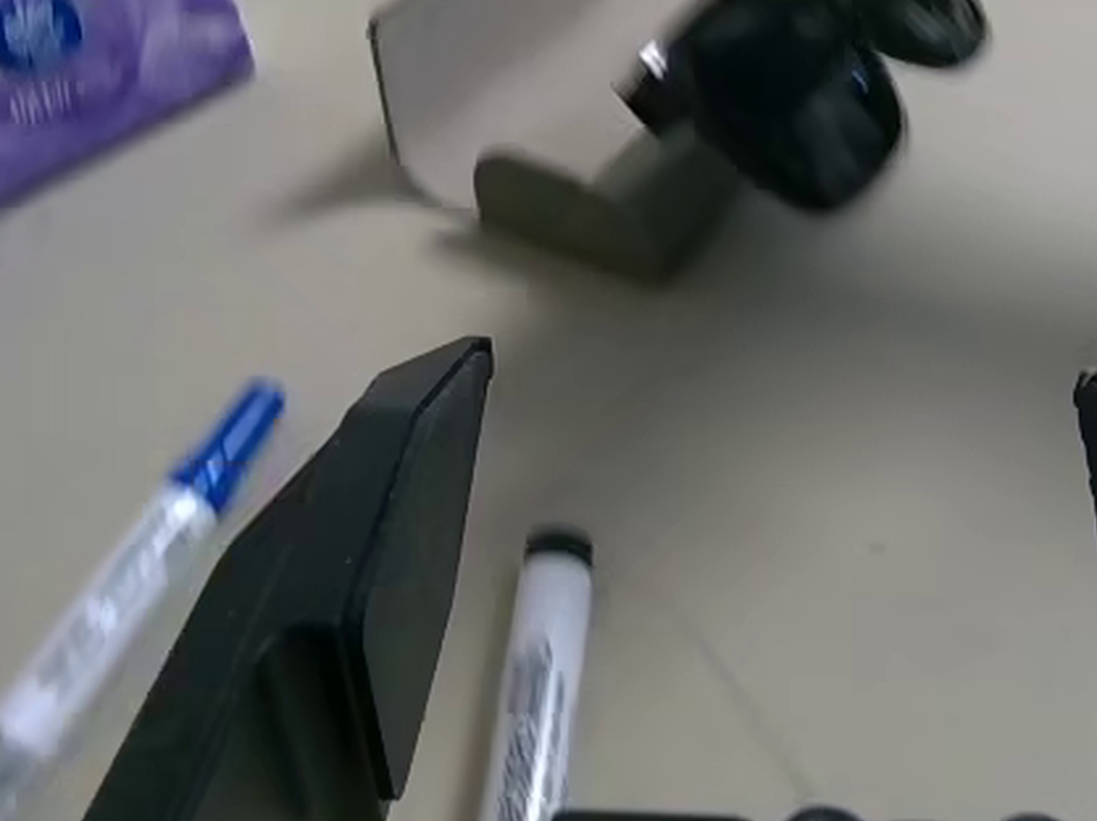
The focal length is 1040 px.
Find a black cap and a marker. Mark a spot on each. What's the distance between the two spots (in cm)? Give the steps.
Black cap: pixel (569, 543), depth ~ 20.6 cm
Marker: pixel (551, 609), depth ~ 19.4 cm
Gap across the image ~ 1.0 cm
Depth gap = 20.6 - 19.4 = 1.2 cm
Total distance = sqrt(gap across the image**2 + depth gap**2) = sqrt(1.0**2 + 1.2**2) = 1.6 cm
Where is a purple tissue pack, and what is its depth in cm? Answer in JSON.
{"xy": [43, 3], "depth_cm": 27.2}
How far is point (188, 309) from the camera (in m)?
0.26
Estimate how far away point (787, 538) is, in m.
0.22
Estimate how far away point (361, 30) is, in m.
0.36
